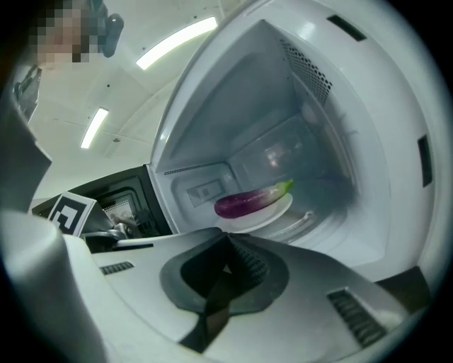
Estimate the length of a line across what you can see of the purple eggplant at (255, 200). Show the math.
True size ≈ 13.9 cm
Opposite edges: (215, 211), (286, 192)
Size in the image = √((286 − 215)² + (211 − 192)²) = 73 px
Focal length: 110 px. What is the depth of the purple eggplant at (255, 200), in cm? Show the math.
Distance = focal length × true size ÷ size in the image = 110 × 13.9 ÷ 73 = 20.9 cm
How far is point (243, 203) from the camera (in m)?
0.186
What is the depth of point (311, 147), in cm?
21.9
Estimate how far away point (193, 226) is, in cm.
23.3
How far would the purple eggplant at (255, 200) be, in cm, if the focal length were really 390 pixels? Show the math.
Distance = focal length × true size ÷ size in the image = 390 × 13.9 ÷ 73 = 74.3 cm
